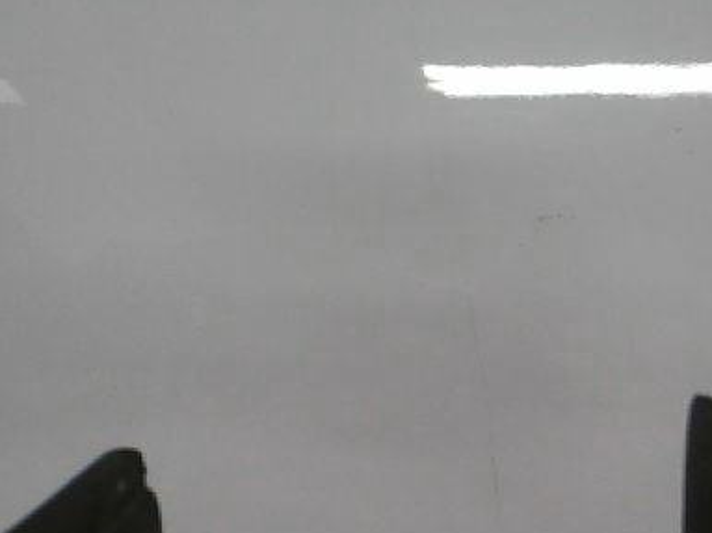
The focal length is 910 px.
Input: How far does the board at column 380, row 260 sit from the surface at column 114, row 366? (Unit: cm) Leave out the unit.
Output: 11.4
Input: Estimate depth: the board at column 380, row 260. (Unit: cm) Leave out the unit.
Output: 33.9
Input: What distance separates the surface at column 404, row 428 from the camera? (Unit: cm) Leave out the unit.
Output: 34.8
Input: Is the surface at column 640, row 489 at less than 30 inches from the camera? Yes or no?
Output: Yes
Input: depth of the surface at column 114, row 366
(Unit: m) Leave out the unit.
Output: 0.365
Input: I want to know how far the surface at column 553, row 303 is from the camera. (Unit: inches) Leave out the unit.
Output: 13.0
